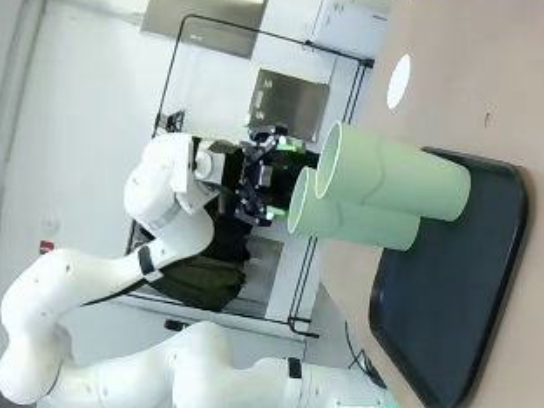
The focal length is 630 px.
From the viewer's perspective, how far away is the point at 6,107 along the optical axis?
410.9 centimetres

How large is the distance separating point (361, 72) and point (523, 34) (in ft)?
12.771

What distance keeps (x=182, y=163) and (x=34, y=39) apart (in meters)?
3.865

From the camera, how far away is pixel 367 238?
797 mm

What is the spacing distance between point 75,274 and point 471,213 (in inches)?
30.13

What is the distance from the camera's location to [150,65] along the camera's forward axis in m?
4.364

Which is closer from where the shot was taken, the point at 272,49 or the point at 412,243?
the point at 412,243

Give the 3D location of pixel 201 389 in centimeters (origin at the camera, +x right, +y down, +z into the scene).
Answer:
(-12.5, 31.6, 104.9)

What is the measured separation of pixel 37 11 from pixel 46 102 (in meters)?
0.659

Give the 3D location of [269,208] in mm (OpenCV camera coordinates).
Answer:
(-4, 6, 913)

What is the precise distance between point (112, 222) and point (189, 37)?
4.654ft

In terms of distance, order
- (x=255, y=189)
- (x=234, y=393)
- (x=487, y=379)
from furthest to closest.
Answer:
1. (x=234, y=393)
2. (x=255, y=189)
3. (x=487, y=379)

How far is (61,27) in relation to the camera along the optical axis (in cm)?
428.8

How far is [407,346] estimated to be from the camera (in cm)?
74.0

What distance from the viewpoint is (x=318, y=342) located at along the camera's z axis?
443.5 centimetres

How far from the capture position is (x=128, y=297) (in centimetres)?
446.6

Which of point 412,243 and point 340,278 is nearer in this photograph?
point 412,243

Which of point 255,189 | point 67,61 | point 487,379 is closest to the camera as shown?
point 487,379

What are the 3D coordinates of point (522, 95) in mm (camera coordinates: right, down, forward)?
(252, -118, 608)

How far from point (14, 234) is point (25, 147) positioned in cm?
64.5

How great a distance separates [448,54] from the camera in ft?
2.781

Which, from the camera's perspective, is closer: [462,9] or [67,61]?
[462,9]

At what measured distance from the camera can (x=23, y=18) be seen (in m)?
4.037
